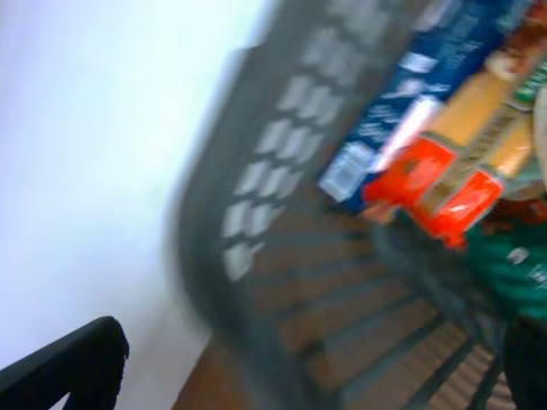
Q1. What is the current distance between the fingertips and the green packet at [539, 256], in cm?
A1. About 26.3 cm from the green packet at [539, 256].

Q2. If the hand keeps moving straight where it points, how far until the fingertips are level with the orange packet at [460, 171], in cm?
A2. About 18.3 cm along the axis.

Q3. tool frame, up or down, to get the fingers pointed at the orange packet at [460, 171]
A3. It's down.

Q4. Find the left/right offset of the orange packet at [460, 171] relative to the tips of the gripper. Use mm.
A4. From here, 100 mm to the right.

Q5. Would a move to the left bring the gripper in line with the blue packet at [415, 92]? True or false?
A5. False

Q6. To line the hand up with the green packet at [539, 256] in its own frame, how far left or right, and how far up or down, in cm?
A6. Shift 17.2 cm to the right and 9.4 cm down.

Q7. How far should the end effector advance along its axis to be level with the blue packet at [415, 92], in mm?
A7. Approximately 249 mm.

